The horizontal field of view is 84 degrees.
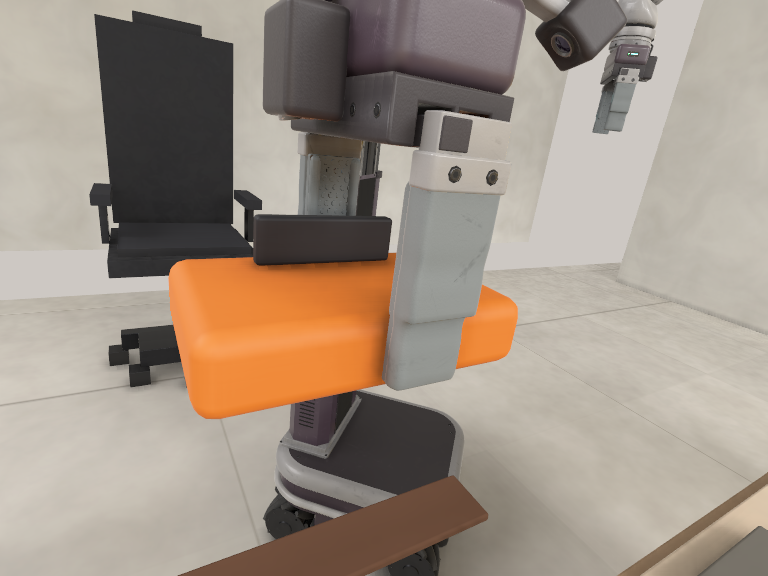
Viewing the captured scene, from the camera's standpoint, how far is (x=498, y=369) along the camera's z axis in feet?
6.742

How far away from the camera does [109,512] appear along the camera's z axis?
1.086 m

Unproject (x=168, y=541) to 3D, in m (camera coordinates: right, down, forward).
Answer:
(-0.524, 0.616, 1.031)

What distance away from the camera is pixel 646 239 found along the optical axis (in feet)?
12.024

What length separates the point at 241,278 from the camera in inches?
6.95

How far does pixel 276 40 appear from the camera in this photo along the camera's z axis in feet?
0.468

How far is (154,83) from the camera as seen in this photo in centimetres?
167.6

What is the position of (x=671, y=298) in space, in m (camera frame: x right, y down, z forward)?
(2.387, 0.087, 3.524)

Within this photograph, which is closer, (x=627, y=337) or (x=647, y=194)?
(x=627, y=337)

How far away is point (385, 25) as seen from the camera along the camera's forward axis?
0.400 ft

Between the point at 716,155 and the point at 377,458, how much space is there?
3.599 meters

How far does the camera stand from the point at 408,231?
137mm

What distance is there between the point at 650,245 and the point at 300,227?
4.168 m

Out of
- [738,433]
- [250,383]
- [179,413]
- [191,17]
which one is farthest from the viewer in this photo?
[191,17]

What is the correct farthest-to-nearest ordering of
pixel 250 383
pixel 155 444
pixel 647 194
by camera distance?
pixel 647 194
pixel 155 444
pixel 250 383

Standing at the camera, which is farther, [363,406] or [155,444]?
[155,444]

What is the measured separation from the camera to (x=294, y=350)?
14.0cm

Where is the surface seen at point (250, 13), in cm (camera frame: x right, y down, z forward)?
(-94.7, -194.8, 301.1)

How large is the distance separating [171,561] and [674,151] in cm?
413.5

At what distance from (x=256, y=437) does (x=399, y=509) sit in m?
1.257

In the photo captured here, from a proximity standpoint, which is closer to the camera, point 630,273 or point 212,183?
point 212,183

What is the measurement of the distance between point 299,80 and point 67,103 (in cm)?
341.5

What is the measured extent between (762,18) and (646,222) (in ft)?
4.993
